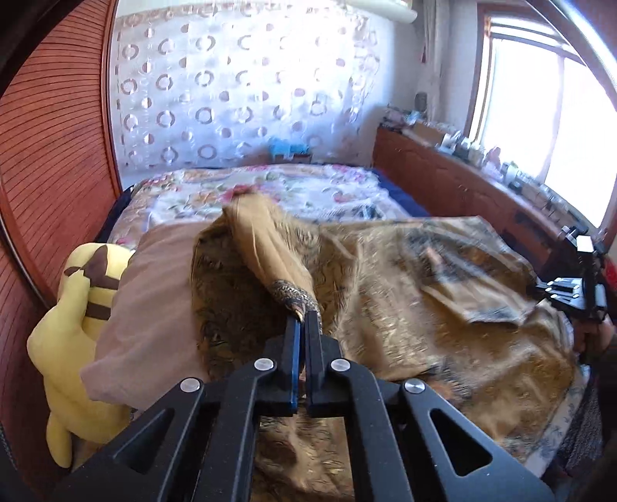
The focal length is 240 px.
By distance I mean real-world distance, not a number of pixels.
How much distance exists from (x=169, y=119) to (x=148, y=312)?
1.913 m

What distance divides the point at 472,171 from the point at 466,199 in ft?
0.642

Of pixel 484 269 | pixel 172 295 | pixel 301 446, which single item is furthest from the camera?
pixel 484 269

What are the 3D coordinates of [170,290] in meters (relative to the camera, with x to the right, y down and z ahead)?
(-0.115, 0.027, 0.182)

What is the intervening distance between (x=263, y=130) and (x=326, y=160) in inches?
25.04

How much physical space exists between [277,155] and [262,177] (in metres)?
0.711

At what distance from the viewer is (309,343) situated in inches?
3.66

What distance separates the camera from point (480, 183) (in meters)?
1.143

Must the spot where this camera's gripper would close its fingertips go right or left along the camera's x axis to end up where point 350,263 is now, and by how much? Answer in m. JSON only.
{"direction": "right", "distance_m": 0.047}

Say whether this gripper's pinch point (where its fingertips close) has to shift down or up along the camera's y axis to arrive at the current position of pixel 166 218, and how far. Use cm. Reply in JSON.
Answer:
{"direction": "up", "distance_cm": 18.9}

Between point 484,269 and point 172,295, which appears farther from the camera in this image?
point 484,269

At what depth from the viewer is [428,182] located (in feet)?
5.142

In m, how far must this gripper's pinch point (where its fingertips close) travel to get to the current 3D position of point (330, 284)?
0.096

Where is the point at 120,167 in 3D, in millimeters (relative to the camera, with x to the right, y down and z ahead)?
(-1554, -780, 1467)

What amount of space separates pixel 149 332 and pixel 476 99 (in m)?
2.309

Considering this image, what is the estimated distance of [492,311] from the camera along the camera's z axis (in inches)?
9.36

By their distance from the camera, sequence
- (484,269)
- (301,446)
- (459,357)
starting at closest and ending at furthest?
(301,446) → (459,357) → (484,269)

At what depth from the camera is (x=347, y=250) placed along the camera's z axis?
24.4cm

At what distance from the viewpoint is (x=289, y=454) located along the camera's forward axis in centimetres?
12.4

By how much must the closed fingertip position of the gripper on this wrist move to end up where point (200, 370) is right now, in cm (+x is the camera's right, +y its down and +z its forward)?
(-7.2, 4.4, 1.3)

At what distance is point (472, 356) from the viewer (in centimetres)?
20.1

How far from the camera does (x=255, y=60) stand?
132.0 cm

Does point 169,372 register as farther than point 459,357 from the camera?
No

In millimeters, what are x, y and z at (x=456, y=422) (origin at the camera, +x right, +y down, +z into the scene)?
(44, 47, 46)

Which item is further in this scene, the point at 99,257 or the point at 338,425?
the point at 99,257

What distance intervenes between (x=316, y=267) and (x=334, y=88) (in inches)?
79.09

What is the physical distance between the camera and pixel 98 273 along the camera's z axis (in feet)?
0.974
